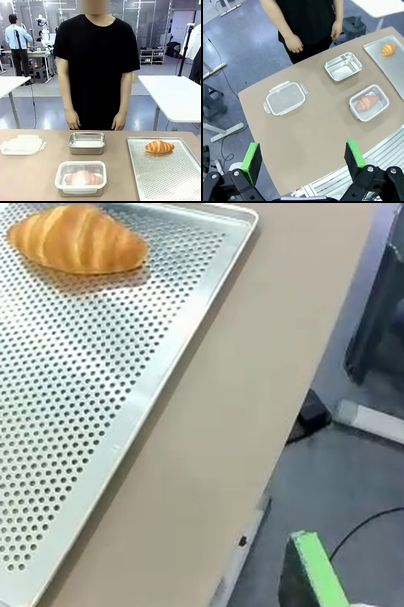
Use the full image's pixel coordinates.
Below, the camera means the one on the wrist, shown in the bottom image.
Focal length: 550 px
I'd like to know the width of the bread at pixel (78, 239). Tell me briefly.
=> Around 67mm, I'd say.
Distance from the tray at pixel (3, 424) to the bread at pixel (78, 239)? Tell me briefly.
=> Looks like 176mm.
